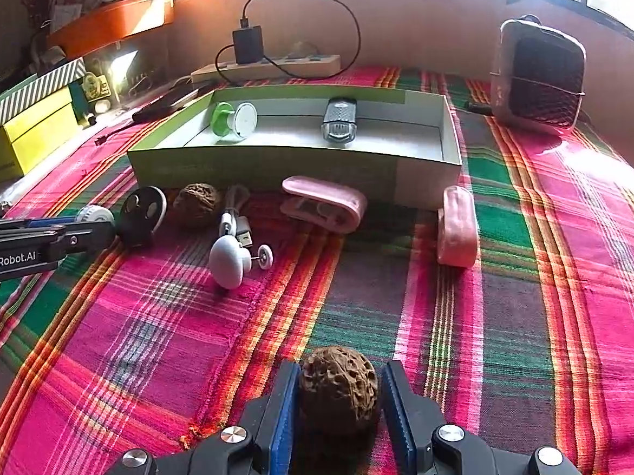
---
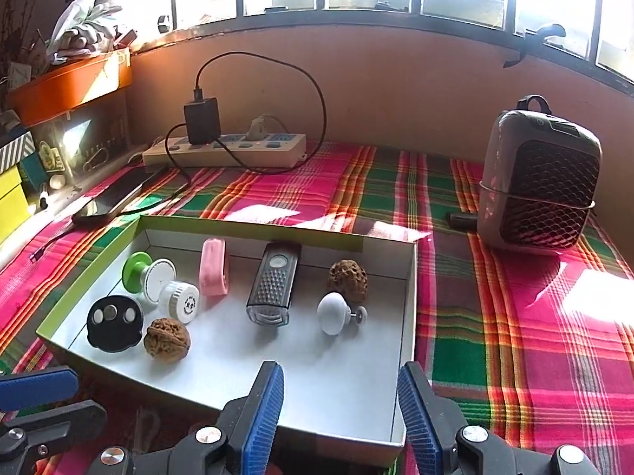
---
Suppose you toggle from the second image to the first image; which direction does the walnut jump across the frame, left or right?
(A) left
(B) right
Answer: (B)
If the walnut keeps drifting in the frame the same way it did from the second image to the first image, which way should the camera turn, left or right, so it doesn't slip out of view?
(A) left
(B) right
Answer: (B)
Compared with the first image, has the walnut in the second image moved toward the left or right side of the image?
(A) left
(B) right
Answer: (A)
